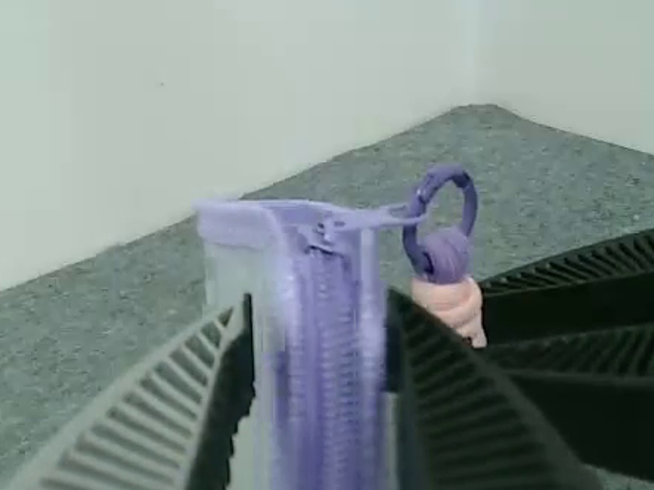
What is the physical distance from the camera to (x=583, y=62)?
0.743 meters

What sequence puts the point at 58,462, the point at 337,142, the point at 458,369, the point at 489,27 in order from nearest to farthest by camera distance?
the point at 58,462
the point at 458,369
the point at 337,142
the point at 489,27

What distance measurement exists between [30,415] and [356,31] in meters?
0.480

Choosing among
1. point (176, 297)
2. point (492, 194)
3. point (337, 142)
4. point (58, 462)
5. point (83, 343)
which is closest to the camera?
point (58, 462)

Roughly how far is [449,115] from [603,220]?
287 millimetres

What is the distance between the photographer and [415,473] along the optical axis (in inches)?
3.61

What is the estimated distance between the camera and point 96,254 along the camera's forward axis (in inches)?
22.42

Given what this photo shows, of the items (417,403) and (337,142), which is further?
(337,142)

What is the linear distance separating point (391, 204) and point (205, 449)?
21.63 inches

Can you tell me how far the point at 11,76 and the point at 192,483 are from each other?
46.9 centimetres

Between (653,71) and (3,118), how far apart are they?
2.028ft

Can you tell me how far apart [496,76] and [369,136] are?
0.197m

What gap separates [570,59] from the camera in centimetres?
75.4

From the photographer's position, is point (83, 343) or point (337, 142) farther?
point (337, 142)

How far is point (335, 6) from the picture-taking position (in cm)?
65.8

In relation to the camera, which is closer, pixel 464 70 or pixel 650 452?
pixel 650 452

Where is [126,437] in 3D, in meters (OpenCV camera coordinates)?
(-0.026, 0.025, 0.089)

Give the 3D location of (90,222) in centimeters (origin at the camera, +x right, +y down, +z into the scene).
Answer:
(-20.0, -1.9, 55.9)

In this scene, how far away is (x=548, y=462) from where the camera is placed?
8.8cm

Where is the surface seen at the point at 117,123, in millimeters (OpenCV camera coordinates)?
(-174, -101, 544)

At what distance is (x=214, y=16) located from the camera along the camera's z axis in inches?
22.41

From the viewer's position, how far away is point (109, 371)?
1.450ft

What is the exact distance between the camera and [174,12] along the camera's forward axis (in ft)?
1.781
